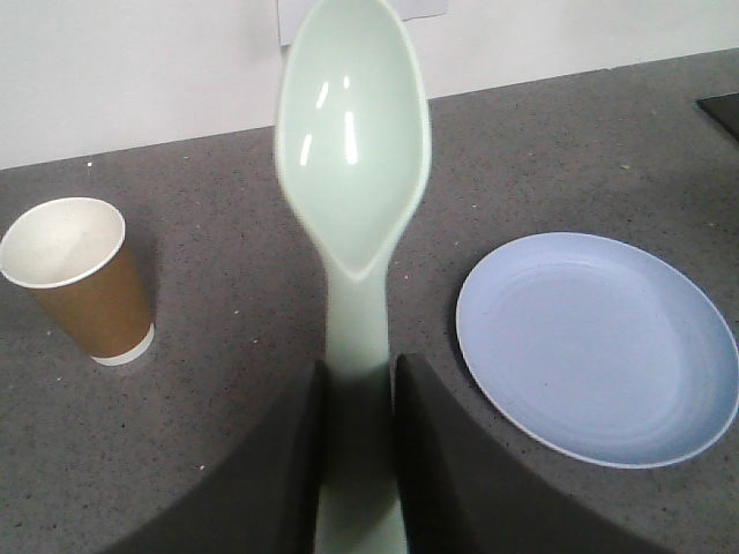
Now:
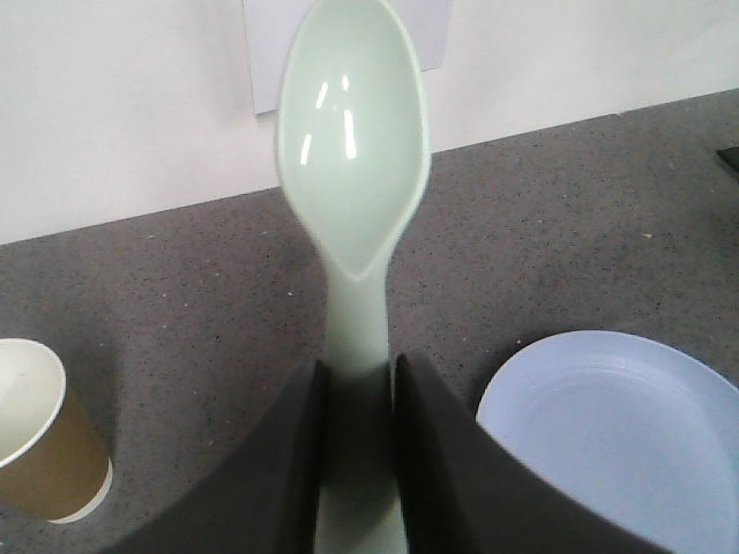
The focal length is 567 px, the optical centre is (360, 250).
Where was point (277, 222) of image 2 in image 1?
hidden
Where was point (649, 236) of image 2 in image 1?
[627, 167]
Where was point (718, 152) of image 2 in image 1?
[698, 102]
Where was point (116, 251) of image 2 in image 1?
[155, 167]
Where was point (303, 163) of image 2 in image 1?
moved
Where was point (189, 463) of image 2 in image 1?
[218, 326]
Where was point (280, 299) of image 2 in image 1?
hidden
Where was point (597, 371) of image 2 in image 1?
[569, 267]
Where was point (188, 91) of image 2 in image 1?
[224, 24]
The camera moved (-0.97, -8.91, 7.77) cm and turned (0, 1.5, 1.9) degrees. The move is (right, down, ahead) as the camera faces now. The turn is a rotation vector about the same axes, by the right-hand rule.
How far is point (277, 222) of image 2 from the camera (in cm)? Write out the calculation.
Match in image 1: hidden, so can't triangulate
Estimated depth ≈ 60.7 cm
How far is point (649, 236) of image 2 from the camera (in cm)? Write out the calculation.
Match in image 1: (627, 167)
Lens distortion: small
Without the rotation = (627, 167) rotated by (0, -1.5, -1.9) degrees = (606, 160)
Disparity in y = 160 - 236 = -76 px
Pixels from centre = 160 - 250 = -90 px
Depth = (focal length · move down - pixels from centre · move ahead) / disparity = (567 · (-8.91) - (-90) · 7.77) / (-76) = (-5051.97 - (-699.3)) / (-76) = -4352.67 / (-76) = 57.3 cm
